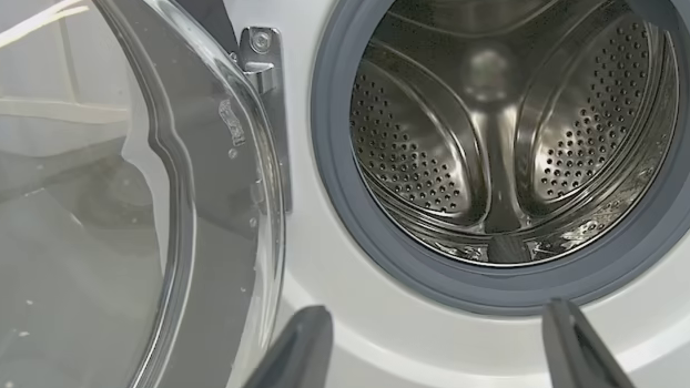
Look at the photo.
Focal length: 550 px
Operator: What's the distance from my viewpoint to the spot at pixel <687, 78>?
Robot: Roughly 14.4 inches
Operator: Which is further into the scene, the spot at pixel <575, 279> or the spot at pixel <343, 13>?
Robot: The spot at pixel <575, 279>
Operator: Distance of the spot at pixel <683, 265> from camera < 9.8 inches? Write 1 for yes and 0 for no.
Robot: 0
